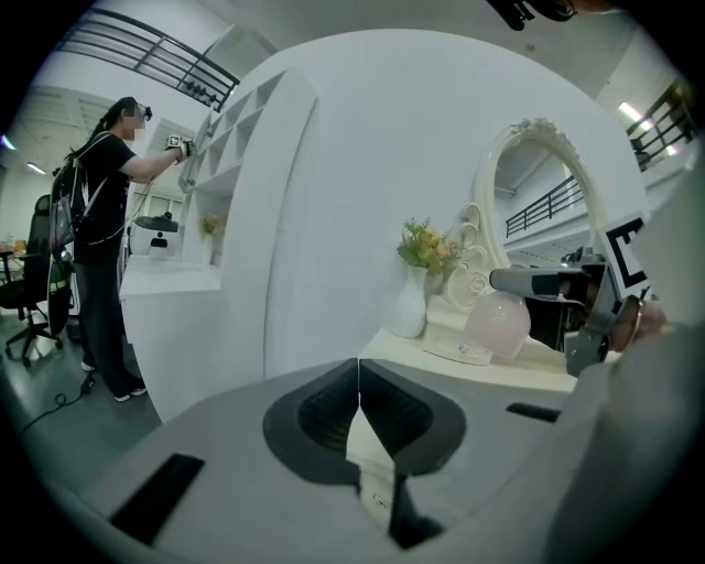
Work out how far the spot at pixel column 224, row 184 is from the camera's viewpoint. Reply in plain English. Seen from the camera, the spot at pixel column 224, row 184 lies at a depth of 0.705 m.
Say the depth of the spot at pixel column 344, row 344. Reply in plain English. The spot at pixel column 344, row 344 has a depth from the camera of 0.611 m.
Would you say the spot at pixel column 224, row 358 is behind the spot at pixel column 285, row 409, depth-wise, from the camera's view? Yep
distance camera the spot at pixel column 324, row 302
Reply in plain English. From the viewpoint of this photo, the spot at pixel column 324, row 302 is 0.639 m away.
Could you estimate how far the spot at pixel column 367, row 392 is from the camera? Reply in plain English. The range from the camera to the spot at pixel column 367, row 392 is 0.091 m.
the depth at the spot at pixel column 307, row 271? Reply in plain English. Looking through the camera, the spot at pixel column 307, row 271 is about 0.665 m away.
